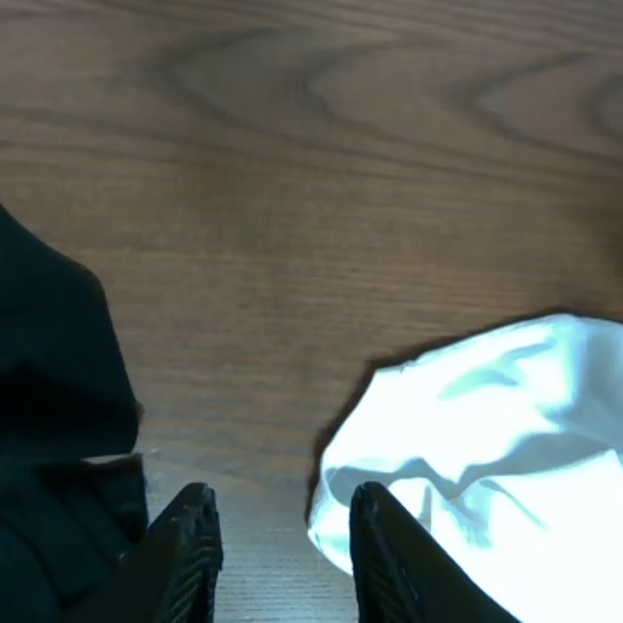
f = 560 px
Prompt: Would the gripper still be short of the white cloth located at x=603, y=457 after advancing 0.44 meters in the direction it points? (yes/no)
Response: No.

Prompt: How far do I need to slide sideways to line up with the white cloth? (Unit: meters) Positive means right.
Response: 0.198

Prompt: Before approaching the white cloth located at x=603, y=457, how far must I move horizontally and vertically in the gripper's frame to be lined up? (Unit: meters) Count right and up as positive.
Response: [0.198, -0.162]

